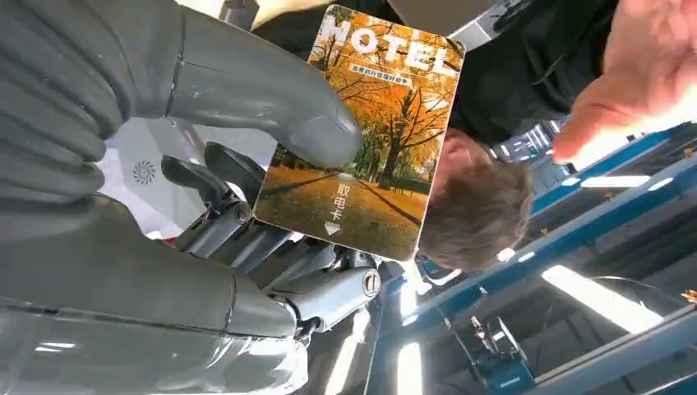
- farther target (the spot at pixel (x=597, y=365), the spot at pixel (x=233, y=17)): the spot at pixel (x=597, y=365)
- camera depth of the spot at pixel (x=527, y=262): 3.56 m
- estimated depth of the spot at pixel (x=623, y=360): 2.02 m
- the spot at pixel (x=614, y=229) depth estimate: 3.46 m
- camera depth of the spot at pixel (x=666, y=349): 1.99 m
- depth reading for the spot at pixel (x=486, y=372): 2.00 m
